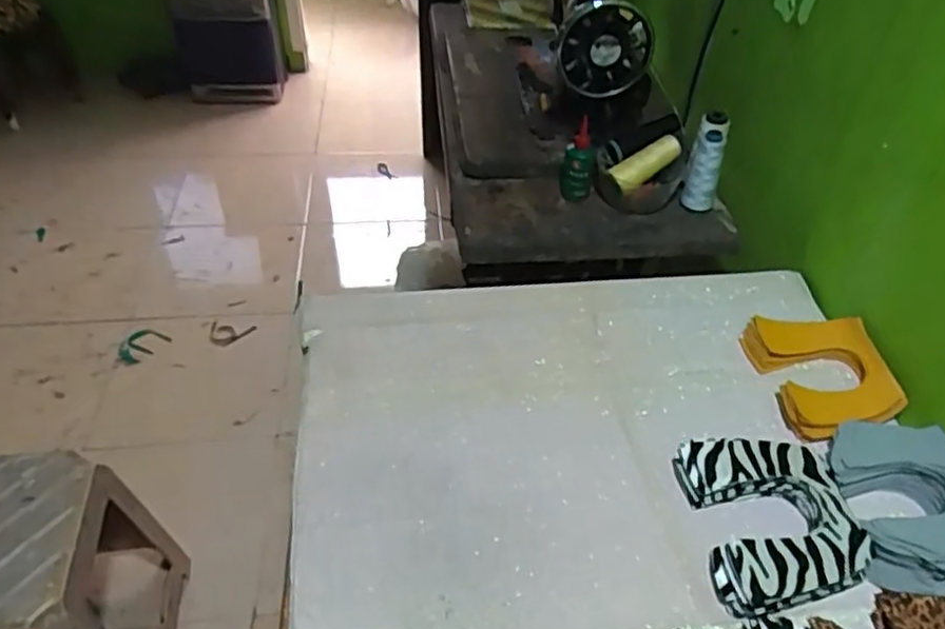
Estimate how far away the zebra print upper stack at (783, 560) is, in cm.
62.8
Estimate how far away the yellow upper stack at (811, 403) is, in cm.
76.4
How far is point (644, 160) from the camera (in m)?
0.96
